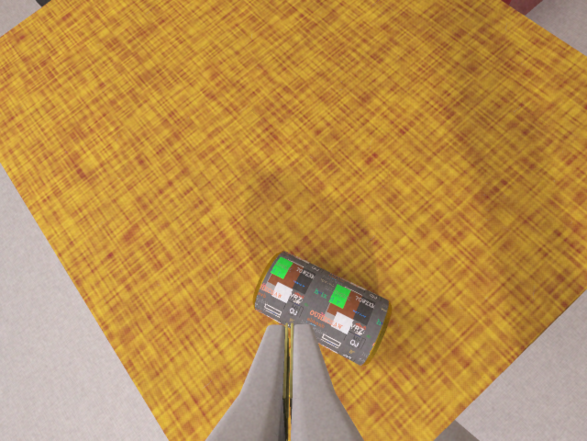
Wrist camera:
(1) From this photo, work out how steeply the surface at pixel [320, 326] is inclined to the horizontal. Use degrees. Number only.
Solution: 32
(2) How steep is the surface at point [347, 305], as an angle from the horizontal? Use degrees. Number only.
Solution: 17
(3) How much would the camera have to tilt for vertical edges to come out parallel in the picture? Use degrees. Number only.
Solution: 73
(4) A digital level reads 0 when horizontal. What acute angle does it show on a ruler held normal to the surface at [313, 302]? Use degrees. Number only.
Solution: 87
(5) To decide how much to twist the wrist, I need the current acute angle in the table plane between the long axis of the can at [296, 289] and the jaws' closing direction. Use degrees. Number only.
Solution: 28
